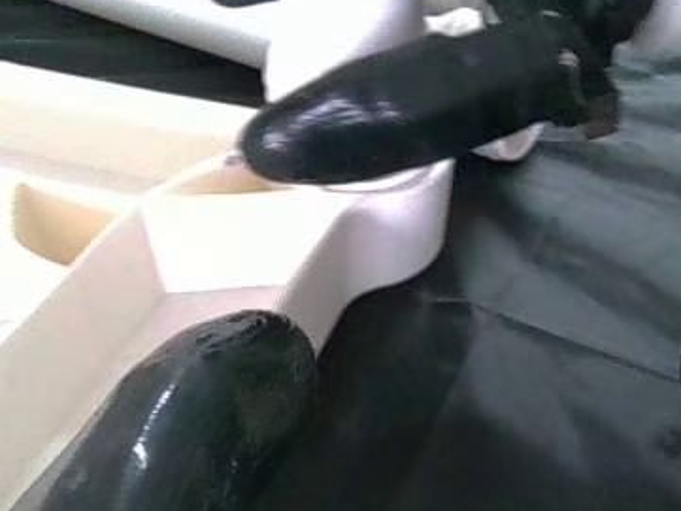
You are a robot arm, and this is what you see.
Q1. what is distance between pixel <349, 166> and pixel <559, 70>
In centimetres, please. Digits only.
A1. 4.5

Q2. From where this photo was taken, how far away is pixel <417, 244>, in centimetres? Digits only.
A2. 22.1

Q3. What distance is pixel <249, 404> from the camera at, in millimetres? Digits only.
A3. 80

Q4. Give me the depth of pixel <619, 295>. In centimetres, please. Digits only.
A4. 22.7

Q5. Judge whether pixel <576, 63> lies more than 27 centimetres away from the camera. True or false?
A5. false

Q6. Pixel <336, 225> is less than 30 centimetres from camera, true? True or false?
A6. true

